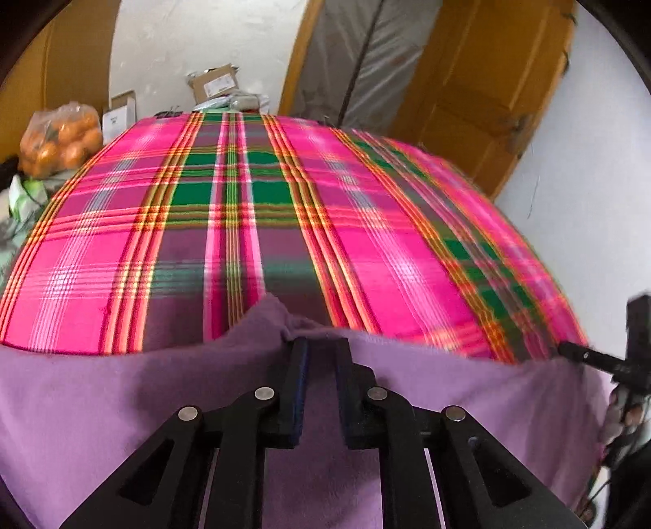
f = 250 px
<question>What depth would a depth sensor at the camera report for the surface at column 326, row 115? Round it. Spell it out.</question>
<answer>one hundred thirty-eight centimetres</answer>
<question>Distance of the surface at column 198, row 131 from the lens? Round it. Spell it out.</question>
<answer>thirty-one centimetres</answer>
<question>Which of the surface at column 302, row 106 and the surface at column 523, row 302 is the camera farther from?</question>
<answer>the surface at column 302, row 106</answer>
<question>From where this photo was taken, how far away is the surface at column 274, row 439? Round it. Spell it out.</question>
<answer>six centimetres</answer>
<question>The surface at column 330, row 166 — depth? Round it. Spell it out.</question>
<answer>thirty centimetres</answer>
